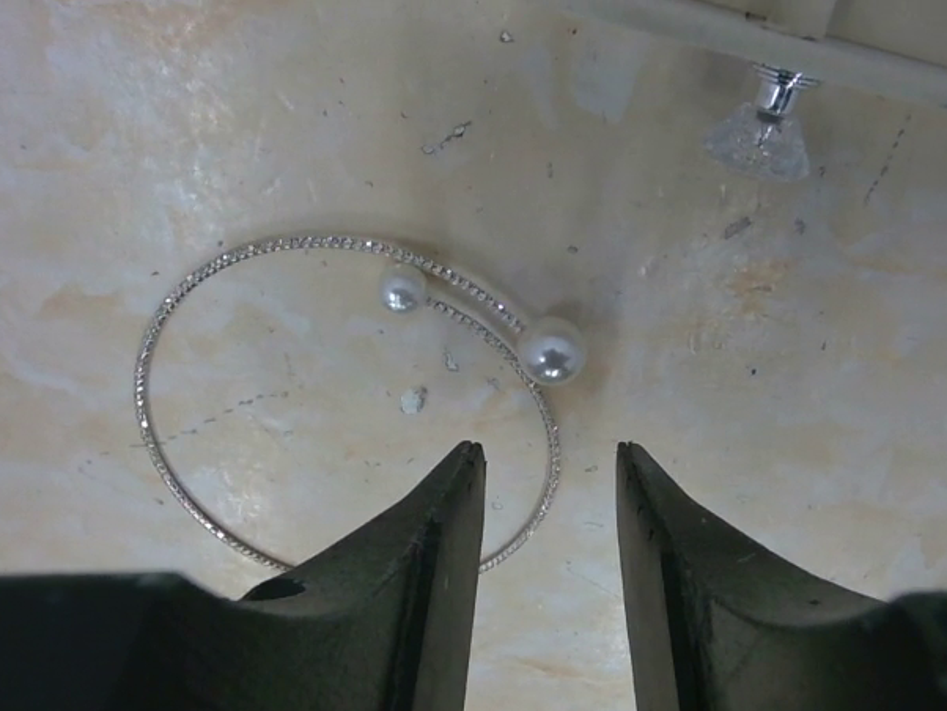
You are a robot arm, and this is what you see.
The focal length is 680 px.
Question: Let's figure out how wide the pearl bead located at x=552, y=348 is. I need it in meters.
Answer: roughly 0.015 m

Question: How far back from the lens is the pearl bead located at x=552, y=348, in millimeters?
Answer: 153 mm from the camera.

